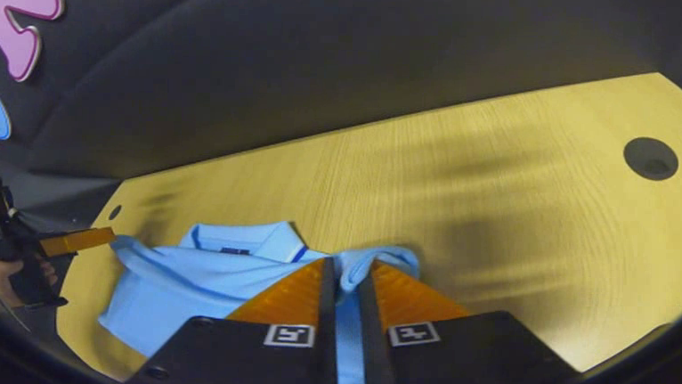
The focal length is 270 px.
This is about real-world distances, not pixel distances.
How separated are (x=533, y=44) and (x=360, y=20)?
17.5cm

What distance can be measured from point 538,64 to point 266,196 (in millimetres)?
347

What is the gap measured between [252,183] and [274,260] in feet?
0.454

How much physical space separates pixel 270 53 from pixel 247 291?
0.765 feet

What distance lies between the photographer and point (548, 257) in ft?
0.450

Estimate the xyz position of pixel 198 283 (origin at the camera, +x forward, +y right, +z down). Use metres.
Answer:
(0.220, -0.138, 0.107)

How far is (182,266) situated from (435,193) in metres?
0.263

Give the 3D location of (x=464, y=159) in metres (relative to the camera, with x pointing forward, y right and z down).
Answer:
(0.225, 0.112, -0.030)

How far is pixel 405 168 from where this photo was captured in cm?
24.8

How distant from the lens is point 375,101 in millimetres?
266

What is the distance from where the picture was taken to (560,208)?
15.3cm

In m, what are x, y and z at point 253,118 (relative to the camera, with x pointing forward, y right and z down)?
(0.289, -0.101, -0.093)

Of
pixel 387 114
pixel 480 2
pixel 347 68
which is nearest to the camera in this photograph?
pixel 480 2

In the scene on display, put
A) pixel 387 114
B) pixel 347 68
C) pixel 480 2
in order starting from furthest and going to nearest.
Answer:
pixel 387 114, pixel 347 68, pixel 480 2

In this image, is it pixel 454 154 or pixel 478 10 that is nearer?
pixel 478 10

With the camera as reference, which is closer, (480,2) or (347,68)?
(480,2)

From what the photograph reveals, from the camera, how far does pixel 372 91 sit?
9.88 inches

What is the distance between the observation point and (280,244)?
9.15 inches

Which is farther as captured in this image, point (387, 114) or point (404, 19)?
point (387, 114)

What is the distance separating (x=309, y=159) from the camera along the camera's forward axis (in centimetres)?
30.8

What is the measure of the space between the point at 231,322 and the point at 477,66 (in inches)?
11.17

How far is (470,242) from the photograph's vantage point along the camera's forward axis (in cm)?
17.7

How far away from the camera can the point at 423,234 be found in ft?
0.649
